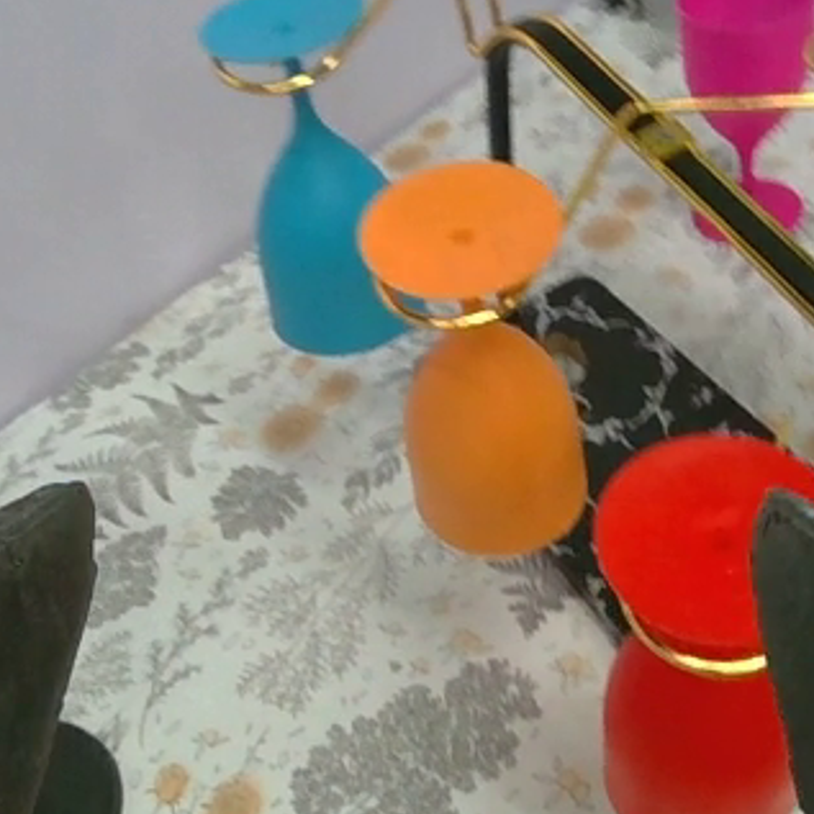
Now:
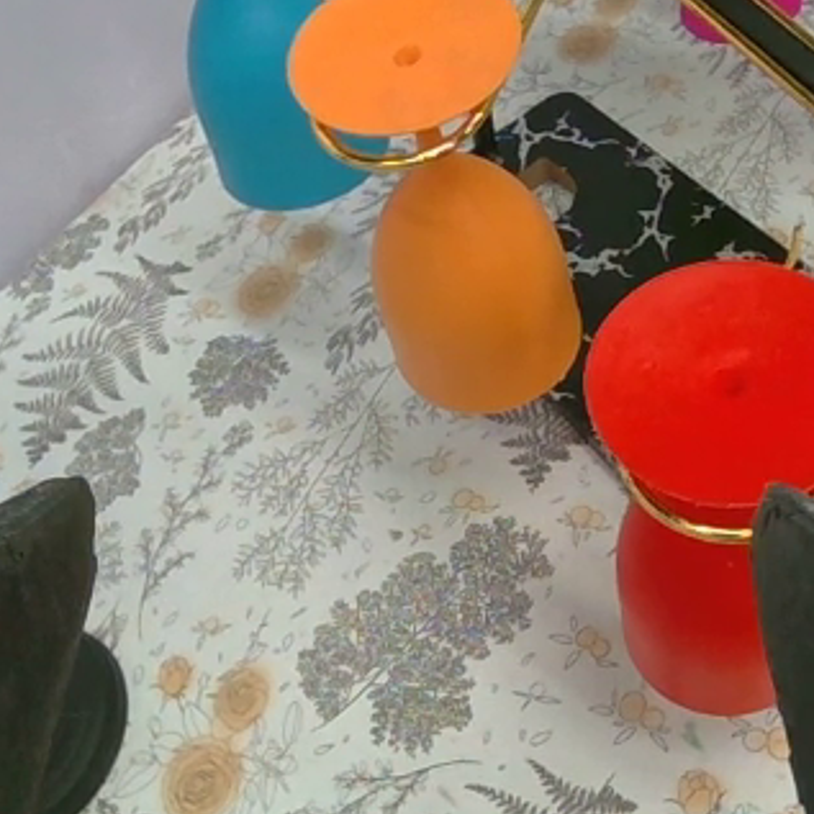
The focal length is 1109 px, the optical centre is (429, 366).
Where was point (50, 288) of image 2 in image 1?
[87, 406]
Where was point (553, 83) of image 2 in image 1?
[574, 266]
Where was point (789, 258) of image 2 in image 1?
[777, 441]
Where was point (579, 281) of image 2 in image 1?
[587, 445]
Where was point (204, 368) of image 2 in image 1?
[226, 494]
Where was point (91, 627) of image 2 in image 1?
[91, 727]
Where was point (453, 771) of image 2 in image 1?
out of view
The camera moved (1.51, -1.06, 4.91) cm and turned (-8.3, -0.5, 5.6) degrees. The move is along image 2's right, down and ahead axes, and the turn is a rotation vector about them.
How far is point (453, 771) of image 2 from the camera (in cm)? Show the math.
Same point in image 1: out of view, so can't triangulate
Depth ≈ 47.2 cm
